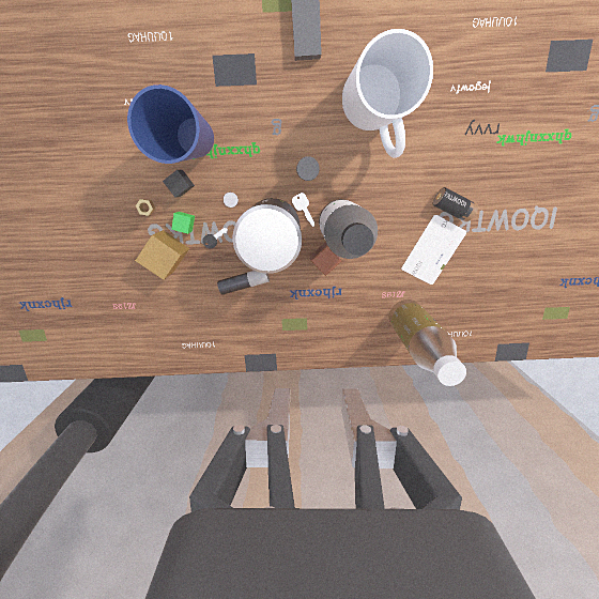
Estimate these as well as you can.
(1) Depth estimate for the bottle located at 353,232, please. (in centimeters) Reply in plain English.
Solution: 33 cm or so.
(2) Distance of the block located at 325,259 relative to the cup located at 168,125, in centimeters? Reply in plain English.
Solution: The distance is about 24 cm.
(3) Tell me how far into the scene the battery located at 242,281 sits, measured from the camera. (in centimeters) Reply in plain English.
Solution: About 48 cm.
